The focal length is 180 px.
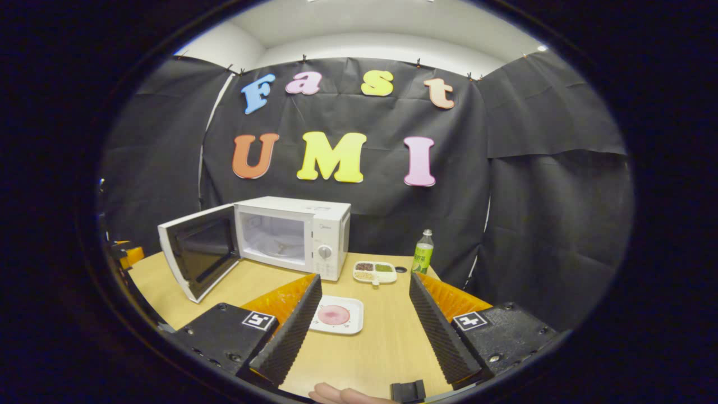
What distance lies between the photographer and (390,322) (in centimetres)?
36.7

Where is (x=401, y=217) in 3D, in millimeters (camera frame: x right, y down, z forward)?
(204, 69, 892)

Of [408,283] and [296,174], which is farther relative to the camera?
[296,174]

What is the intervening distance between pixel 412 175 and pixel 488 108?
75.3 centimetres

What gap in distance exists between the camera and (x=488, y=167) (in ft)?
2.701

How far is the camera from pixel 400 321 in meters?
0.371

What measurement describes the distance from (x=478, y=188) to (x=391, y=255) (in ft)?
2.092

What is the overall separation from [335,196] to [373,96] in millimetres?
681

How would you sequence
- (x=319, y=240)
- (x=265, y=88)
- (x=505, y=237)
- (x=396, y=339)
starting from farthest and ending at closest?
1. (x=265, y=88)
2. (x=505, y=237)
3. (x=319, y=240)
4. (x=396, y=339)

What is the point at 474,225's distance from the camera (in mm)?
866

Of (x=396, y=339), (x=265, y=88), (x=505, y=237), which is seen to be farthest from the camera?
(x=265, y=88)

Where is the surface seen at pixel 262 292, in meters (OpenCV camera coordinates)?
(-0.301, 0.299, 0.429)

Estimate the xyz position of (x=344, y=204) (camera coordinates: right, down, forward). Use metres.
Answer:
(-0.077, -0.008, 0.849)

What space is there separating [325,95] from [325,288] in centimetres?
109.2

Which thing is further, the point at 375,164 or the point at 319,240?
the point at 375,164

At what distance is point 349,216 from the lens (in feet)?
2.692

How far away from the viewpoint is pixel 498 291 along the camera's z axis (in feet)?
2.055

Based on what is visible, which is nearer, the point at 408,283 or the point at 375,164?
the point at 408,283

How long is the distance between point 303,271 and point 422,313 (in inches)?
22.33

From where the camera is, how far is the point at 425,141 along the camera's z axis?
0.847 metres

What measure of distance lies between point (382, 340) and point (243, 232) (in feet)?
2.010

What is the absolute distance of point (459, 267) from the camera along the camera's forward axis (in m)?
0.918

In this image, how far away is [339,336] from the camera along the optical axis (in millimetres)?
306
